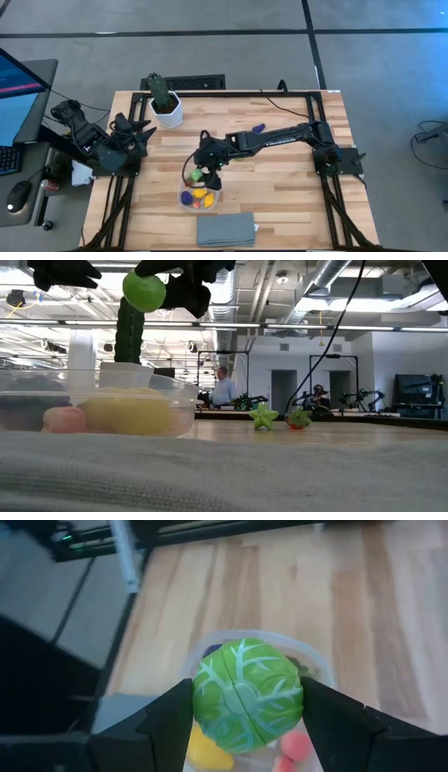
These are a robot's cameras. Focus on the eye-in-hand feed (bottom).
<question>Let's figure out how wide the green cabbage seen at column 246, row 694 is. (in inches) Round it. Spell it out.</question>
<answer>two inches</answer>
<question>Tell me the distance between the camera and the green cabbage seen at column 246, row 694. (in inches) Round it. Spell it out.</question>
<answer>three inches</answer>
